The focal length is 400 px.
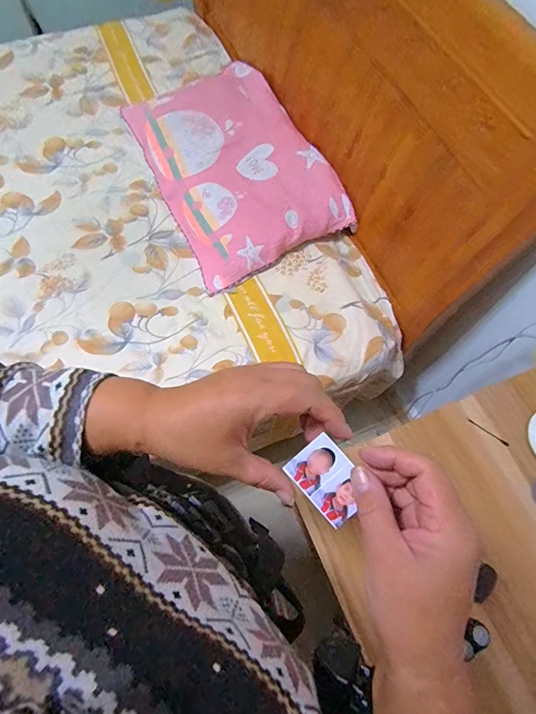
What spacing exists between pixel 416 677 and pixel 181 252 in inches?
40.67

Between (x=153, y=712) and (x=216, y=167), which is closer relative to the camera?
(x=153, y=712)

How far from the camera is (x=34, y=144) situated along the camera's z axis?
121.8 centimetres

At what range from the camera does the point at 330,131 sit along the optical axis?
3.559ft

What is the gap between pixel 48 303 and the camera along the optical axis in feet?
3.268

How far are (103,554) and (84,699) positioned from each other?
6.8cm

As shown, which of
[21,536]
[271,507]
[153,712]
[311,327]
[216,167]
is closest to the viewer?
[153,712]

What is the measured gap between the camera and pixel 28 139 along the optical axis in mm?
1222

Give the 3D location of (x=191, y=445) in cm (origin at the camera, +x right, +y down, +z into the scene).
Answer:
(-5.1, 5.9, 26.2)

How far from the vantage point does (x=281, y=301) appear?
1026 mm

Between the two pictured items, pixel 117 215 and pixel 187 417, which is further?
pixel 117 215

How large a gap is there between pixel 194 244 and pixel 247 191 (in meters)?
0.198

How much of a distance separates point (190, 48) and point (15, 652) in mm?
1703

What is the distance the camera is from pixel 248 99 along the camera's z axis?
123.9 centimetres

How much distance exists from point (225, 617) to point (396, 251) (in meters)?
0.901

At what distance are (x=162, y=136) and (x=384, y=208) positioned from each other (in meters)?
0.687

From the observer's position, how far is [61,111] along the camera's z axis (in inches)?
49.86

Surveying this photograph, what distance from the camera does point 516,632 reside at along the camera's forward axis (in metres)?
0.568

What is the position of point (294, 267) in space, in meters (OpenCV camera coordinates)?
(0.072, -0.237, 1.069)

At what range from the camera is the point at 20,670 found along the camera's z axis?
0.152 m

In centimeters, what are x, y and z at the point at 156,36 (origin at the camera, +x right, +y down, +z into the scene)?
(-39.3, -112.5, 141.7)

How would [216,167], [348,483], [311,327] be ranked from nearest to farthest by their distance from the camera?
[348,483] < [311,327] < [216,167]

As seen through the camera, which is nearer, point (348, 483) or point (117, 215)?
point (348, 483)
